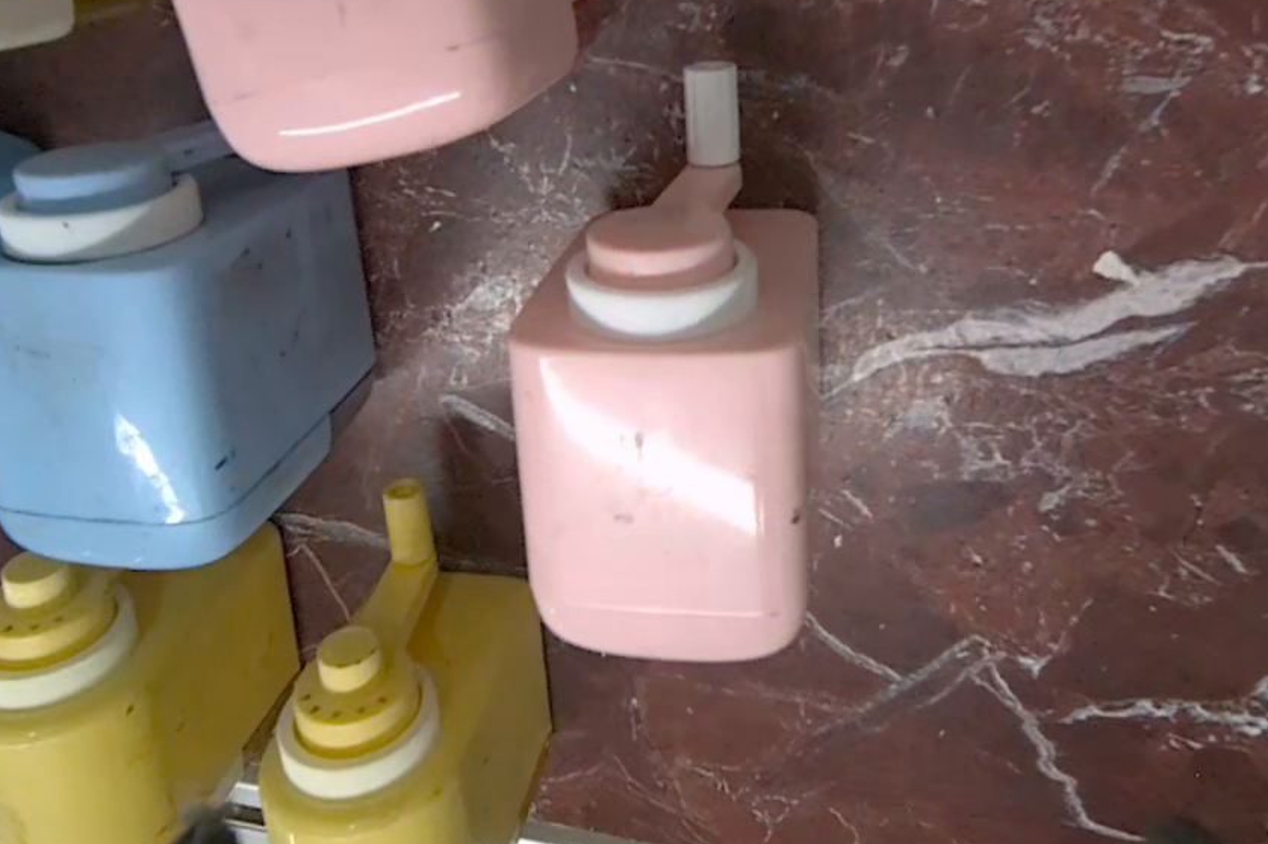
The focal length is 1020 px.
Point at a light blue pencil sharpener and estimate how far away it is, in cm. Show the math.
Position in the image: (159, 289)
Edges: (126, 144), (194, 566)
Apparent size = √((194 - 126)² + (566 - 144)²) = 427 px
True size ≈ 7.9 cm
Distance from the camera = focal length × true size / apparent size = 1020 × 7.9 / 427 = 18.9 cm
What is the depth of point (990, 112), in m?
0.23
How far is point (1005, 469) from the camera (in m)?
0.26
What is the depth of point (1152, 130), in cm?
22.2
